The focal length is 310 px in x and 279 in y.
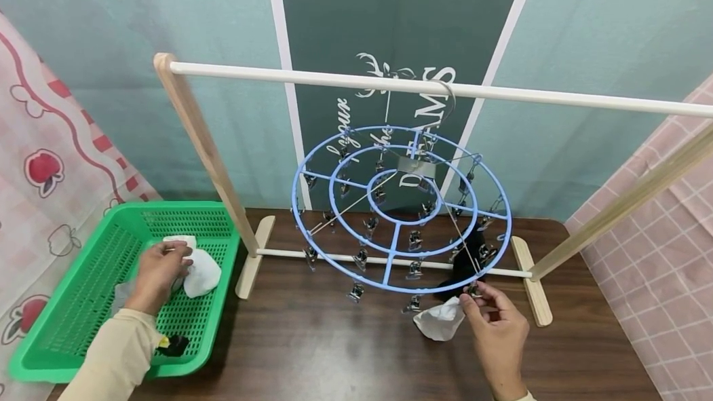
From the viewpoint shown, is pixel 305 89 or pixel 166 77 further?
pixel 305 89

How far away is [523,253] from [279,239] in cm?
55.7

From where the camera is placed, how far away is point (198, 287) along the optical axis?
0.601 meters

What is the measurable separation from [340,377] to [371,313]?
131mm

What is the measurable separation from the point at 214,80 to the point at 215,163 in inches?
6.33

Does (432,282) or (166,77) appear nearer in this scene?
(166,77)

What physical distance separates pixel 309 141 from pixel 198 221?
0.331 m

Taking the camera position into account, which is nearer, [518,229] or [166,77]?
[166,77]

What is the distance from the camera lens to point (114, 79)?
1.588ft

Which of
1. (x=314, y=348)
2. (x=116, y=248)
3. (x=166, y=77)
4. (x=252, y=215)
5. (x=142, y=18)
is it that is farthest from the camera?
(x=252, y=215)

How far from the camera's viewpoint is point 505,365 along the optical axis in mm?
368

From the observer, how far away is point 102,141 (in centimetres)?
56.6

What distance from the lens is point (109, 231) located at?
1.956 ft

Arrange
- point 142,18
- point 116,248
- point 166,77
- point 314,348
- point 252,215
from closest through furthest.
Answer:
point 166,77 < point 142,18 < point 314,348 < point 116,248 < point 252,215

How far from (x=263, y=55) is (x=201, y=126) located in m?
0.159

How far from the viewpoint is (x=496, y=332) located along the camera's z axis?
1.243ft

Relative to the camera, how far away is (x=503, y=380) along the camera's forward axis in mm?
363

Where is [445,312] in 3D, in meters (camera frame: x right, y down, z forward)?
(0.127, 0.177, 0.444)

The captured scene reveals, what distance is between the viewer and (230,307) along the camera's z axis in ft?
1.964

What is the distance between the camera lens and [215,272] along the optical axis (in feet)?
2.066

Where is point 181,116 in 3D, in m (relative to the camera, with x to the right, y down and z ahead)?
(-0.206, -0.110, 0.371)

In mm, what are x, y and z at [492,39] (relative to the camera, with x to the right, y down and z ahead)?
(205, -268, 478)

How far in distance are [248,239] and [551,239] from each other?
68.3cm
